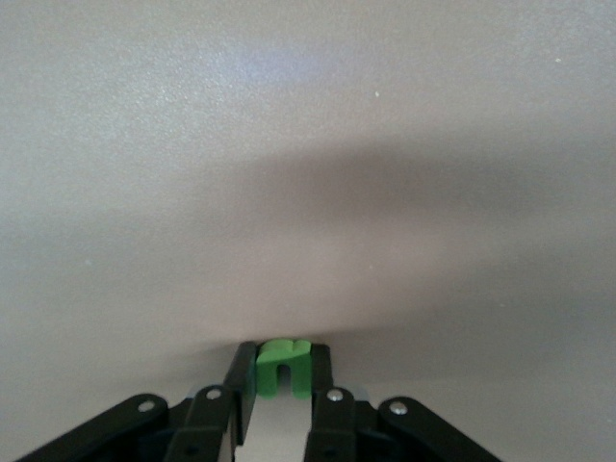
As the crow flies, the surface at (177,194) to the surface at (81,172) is 1.5 inches.
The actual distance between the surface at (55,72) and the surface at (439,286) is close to 6.5 inches.
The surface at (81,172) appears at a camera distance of 5.6 inches.
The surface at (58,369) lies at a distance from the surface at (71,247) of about 2.3 inches.
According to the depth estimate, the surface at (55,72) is 5.3 inches from the camera.
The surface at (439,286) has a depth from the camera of 5.8 inches.
